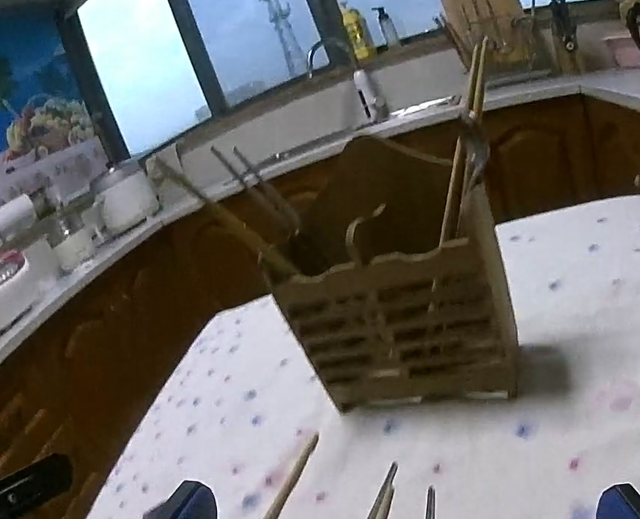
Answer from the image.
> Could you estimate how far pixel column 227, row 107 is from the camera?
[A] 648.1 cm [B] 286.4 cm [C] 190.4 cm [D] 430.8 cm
[C] 190.4 cm
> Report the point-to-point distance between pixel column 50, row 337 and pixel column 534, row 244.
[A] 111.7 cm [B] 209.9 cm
[A] 111.7 cm
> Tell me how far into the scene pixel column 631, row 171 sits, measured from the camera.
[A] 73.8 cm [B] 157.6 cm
[A] 73.8 cm
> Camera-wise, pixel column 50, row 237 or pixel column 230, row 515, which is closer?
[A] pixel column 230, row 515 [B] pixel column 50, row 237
[A] pixel column 230, row 515
